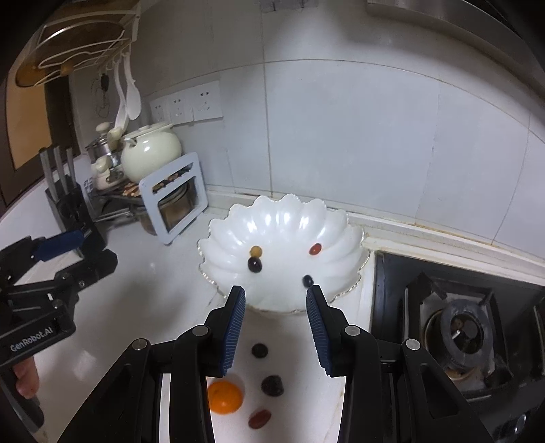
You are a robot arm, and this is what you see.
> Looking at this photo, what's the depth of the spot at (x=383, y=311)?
Roughly 289 millimeters.
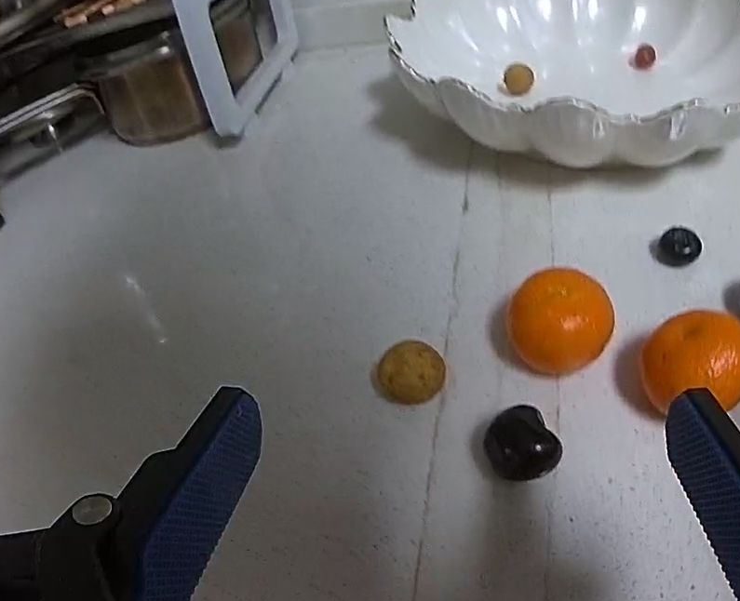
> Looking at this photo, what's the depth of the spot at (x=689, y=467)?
Roughly 93 millimeters.
